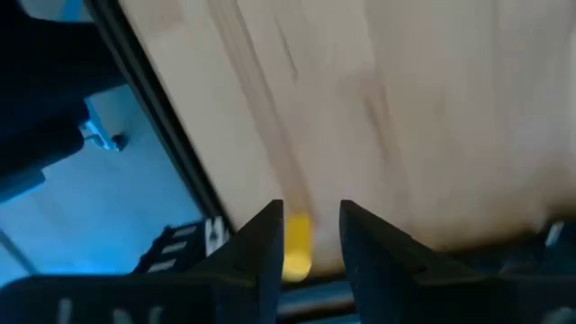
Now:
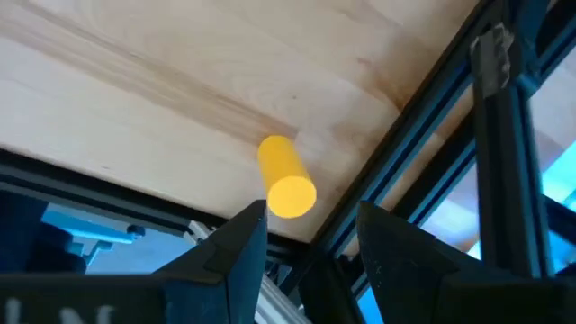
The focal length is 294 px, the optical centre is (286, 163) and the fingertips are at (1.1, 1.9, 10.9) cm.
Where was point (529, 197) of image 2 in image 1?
out of view
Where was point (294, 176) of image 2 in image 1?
[303, 251]
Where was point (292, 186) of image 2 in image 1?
[300, 259]
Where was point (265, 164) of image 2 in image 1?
[291, 230]
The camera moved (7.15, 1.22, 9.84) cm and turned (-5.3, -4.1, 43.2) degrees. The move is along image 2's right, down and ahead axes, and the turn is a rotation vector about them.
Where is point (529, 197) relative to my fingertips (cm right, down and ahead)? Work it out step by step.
Same point in image 1: out of view, so can't triangulate
Depth ≈ 13.7 cm
Right of the camera ≈ 11.5 cm
Down from the camera ≈ 1.6 cm
From the fingertips = (right, down, depth) - fingertips = (11.5, 1.6, 13.7) - (1.1, 1.9, 10.9) = (10.4, -0.3, 2.8) cm
Between the fingers? no
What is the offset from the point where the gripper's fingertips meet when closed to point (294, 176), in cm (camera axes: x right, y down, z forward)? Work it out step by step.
Same point in image 1: (303, 251)
Lens distortion: small
With the camera's turn undone = (303, 251) rotated by (5.3, 4.1, -43.2) degrees = (368, 183)
Disparity in x = 368 - 294 = 74 px
Pixels from centre = 368 - 286 = 82 px
Depth = (focal length · move right - pixels from centre · move ahead) / disparity = (294 · 7.15 - 82 · 9.84) / 74 = (2102.1 - 806.88) / 74 = 1295.22 / 74 = 17.5 cm
Right of the camera = (x - centre x) · depth / focal length = (294 - 286) · 17.5 / 294 = 0.5 cm
Down from the camera = (y - centre y) · depth / focal length = (176 - 163) · 17.5 / 294 = 0.8 cm
From the fingertips = (right, down, depth) - fingertips = (0.5, 0.8, 17.5) - (1.1, 1.9, 10.9) = (-0.6, -1.1, 6.6) cm
Between the fingers? no
